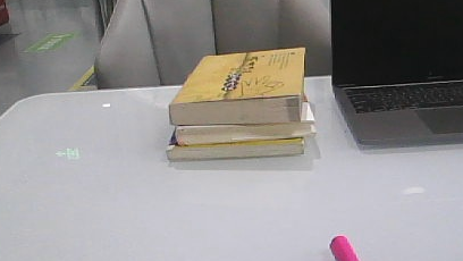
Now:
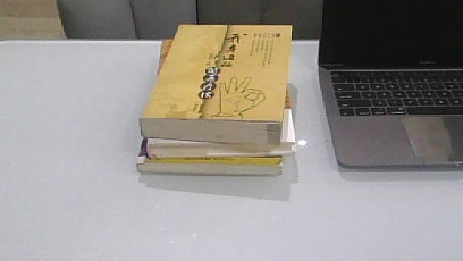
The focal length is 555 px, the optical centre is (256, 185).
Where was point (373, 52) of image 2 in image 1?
[383, 70]
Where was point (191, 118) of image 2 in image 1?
[216, 100]
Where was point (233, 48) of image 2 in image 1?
[252, 63]
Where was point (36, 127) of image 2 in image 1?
[74, 140]
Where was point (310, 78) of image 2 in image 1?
[326, 97]
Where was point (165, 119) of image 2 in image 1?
[192, 103]
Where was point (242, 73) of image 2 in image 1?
[261, 74]
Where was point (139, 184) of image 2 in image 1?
[170, 168]
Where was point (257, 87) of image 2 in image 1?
[275, 80]
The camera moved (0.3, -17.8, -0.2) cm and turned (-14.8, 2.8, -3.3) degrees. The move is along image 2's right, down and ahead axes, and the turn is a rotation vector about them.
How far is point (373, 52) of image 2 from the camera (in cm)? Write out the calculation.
In image 1: (383, 70)
Lens distortion: small
Without the rotation = (383, 70) rotated by (14.8, -2.8, 3.3) degrees = (376, -82)
Disparity in y = -82 − 52 = -134 px
Pixels from centre = -82 − 185 = -267 px
Depth = (focal length × move down − pixels from centre × move ahead) ÷ disparity = (555 × (-17.8) − (-267) × (-0.2)) ÷ (-134) = (-9879 − 53.4) ÷ (-134) = -9932.4 ÷ (-134) = 74.1 cm
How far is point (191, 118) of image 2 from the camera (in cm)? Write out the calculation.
In image 1: (216, 100)
Lens distortion: small
Without the rotation = (216, 100) rotated by (14.8, -2.8, 3.3) degrees = (194, -60)
Disparity in y = -60 − 118 = -178 px
Pixels from centre = -60 − 185 = -245 px
Depth = (focal length × move down − pixels from centre × move ahead) ÷ disparity = (555 × (-17.8) − (-245) × (-0.2)) ÷ (-178) = (-9879 − 49) ÷ (-178) = -9928 ÷ (-178) = 55.8 cm
